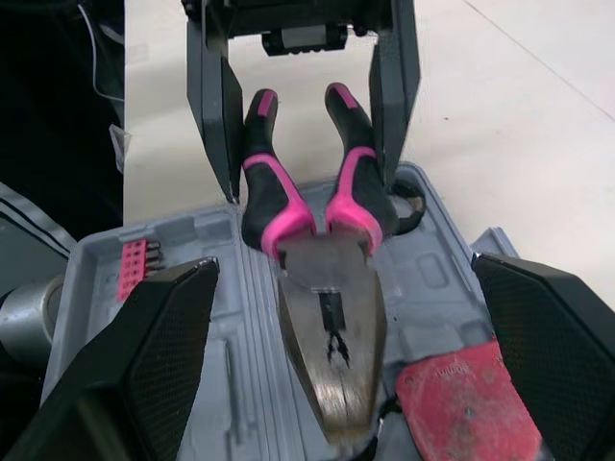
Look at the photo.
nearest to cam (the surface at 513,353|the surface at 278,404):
surface at 513,353
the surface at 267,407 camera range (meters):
0.19
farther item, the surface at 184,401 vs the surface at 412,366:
surface at 412,366
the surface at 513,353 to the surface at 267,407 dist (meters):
0.13
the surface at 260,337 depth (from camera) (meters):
0.21
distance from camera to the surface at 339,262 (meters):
0.11
